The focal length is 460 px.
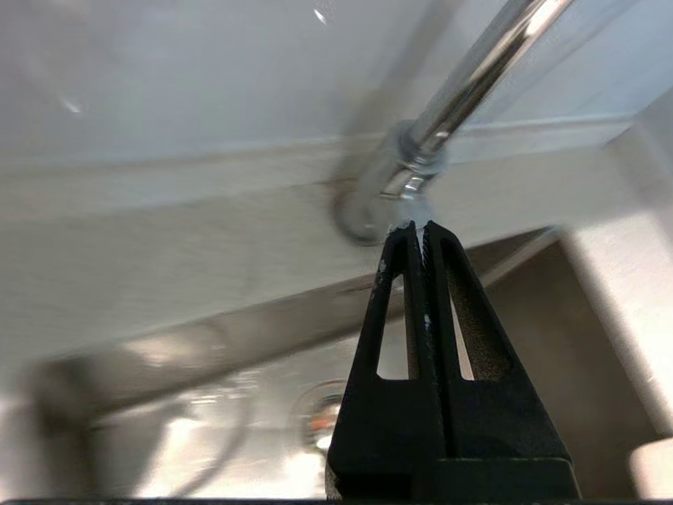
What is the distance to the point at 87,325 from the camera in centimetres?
30.4

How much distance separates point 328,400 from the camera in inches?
21.17

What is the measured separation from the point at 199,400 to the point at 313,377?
0.410 ft

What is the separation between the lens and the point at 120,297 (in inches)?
12.45

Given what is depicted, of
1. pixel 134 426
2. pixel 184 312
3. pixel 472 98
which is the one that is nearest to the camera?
pixel 472 98

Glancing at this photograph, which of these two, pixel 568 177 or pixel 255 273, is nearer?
pixel 255 273

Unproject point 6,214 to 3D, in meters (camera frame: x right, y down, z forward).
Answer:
(-0.206, -0.023, 0.306)

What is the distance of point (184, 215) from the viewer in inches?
13.83

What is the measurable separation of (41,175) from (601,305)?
51.6 centimetres

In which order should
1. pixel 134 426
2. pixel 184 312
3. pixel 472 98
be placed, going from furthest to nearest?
pixel 134 426 → pixel 184 312 → pixel 472 98

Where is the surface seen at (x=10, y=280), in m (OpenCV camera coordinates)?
(-0.199, 0.017, 0.300)

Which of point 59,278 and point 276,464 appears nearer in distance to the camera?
point 59,278

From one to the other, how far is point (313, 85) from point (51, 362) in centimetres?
23.9

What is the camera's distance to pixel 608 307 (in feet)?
1.541

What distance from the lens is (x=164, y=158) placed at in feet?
1.064

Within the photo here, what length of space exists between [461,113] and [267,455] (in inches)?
16.03

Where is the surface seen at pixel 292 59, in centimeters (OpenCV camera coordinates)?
(-2.7, -12.1, 29.1)

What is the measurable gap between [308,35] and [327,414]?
410mm

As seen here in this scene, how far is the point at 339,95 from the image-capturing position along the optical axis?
1.077 ft

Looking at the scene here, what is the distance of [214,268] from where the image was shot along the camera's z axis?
0.345 m

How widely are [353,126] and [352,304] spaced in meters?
0.164

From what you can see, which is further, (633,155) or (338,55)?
(633,155)

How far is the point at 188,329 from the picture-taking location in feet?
1.078
